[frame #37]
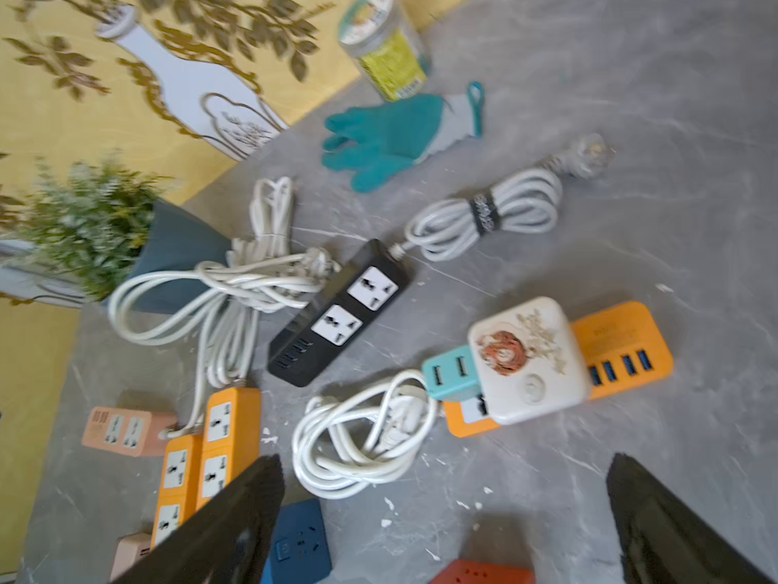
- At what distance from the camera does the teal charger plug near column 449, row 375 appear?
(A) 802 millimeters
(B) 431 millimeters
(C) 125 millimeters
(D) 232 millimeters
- D
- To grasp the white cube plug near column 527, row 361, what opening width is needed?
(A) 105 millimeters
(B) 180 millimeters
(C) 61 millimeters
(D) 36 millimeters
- C
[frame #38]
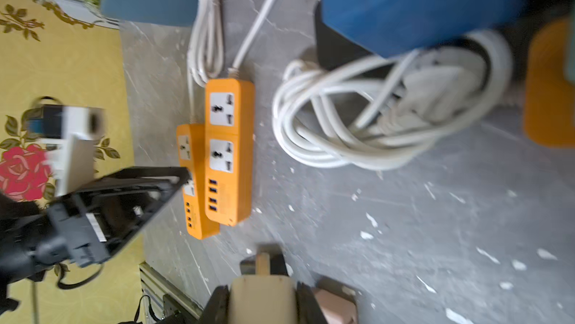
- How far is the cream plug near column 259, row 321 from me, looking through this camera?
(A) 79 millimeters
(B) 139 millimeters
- A
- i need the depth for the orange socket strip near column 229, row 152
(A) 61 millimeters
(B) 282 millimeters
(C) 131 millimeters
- B
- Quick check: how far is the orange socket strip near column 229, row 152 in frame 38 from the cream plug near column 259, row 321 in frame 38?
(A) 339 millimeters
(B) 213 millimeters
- B
